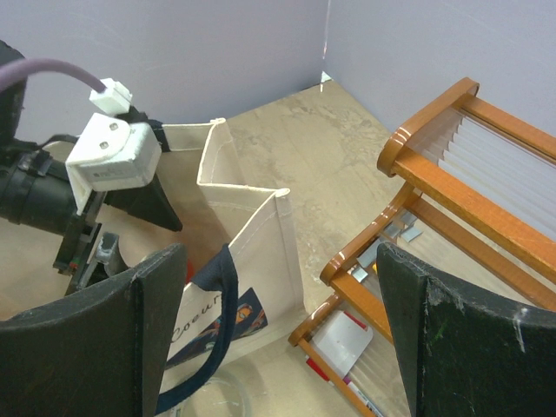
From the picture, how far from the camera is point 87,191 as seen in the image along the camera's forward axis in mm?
231

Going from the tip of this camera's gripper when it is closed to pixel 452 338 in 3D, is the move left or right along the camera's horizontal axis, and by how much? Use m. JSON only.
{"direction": "right", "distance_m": 0.043}

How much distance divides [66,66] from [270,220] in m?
0.16

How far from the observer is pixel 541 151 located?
0.766 ft

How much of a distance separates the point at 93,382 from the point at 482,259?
0.35 meters

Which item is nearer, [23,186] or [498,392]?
[498,392]

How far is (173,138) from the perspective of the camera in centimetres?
31.2

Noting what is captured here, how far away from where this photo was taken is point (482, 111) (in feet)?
0.82

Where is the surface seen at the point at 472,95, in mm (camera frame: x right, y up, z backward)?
(142, 88, -254)

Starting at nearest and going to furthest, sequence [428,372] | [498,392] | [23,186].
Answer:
1. [498,392]
2. [428,372]
3. [23,186]

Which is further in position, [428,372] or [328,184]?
[328,184]

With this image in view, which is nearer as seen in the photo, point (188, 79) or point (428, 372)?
point (428, 372)

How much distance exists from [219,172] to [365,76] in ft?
1.61

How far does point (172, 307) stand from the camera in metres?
0.13

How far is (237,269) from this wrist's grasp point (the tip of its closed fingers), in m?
0.13

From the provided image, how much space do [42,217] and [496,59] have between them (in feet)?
1.73

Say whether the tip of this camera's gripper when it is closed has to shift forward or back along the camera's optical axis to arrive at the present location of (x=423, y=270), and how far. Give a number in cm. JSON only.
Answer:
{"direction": "back", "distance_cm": 4.3}

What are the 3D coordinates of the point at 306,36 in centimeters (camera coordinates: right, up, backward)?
(4.6, 36.1, -69.5)

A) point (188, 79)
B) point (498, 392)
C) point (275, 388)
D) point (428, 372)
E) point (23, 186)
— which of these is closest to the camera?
point (498, 392)

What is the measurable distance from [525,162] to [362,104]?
1.691 ft

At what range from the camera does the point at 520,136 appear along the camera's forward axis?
9.36 inches

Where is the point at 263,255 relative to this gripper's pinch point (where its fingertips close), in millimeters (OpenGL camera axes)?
(-16, -20, -139)

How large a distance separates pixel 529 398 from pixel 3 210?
304mm

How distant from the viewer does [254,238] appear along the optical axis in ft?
0.86

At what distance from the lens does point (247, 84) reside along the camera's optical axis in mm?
706

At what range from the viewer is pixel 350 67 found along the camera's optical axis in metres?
0.70

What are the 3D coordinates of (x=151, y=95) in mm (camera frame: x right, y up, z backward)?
(-239, 213, -613)
